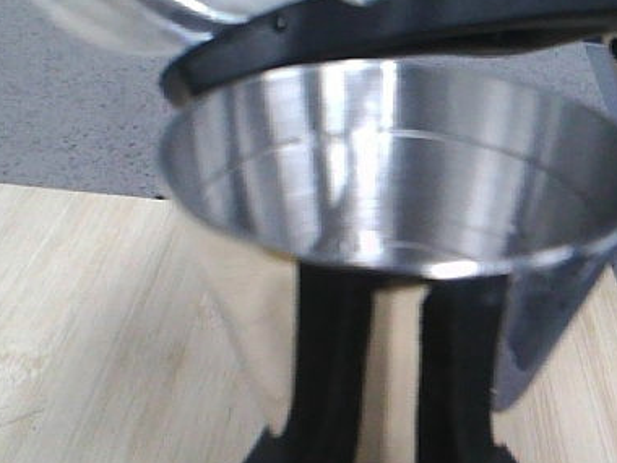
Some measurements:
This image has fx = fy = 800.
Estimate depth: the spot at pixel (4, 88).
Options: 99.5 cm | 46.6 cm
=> 46.6 cm
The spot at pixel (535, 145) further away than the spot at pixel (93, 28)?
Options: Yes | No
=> No
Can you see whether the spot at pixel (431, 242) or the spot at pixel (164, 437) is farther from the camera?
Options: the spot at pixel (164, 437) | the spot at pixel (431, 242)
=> the spot at pixel (164, 437)
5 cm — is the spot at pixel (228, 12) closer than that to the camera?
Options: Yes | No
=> No
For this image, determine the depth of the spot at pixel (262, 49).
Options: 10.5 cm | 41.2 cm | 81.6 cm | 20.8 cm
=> 10.5 cm
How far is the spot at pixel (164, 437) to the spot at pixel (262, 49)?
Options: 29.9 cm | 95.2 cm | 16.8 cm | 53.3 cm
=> 16.8 cm
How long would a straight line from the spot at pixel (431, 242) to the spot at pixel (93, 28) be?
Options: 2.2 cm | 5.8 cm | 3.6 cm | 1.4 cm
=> 5.8 cm
